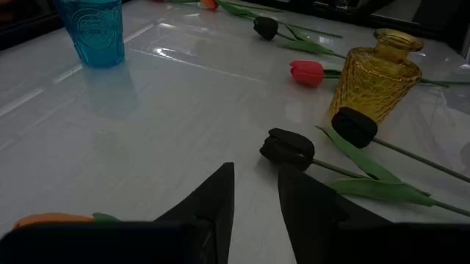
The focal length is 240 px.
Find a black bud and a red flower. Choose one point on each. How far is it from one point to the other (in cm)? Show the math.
Black bud: at (355, 127), depth ≈ 23.1 cm
Red flower: at (307, 72), depth ≈ 32.5 cm
Offset in the image plane ≈ 8.0 cm
Depth offset = 32.5 - 23.1 = 9.4 cm
Distance = sqrt(offset in the image plane^2 + depth offset^2) = sqrt(8.0^2 + 9.4^2) = 12.3 cm
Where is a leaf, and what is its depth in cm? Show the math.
Location: (395, 191)
Opposite edges: (331, 183), (426, 196)
Size in the image = sqrt((426 - 331)^2 + (196 - 183)^2) = 96 px
Actual size ≈ 8.1 cm
Distance = focal length * actual size / size in the image = 240 * 8.1 / 96 = 20.2 cm
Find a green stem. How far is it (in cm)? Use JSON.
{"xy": [413, 156], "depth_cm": 24.3}
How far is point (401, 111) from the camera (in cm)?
32.5
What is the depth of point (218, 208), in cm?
6.5
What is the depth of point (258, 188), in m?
0.204
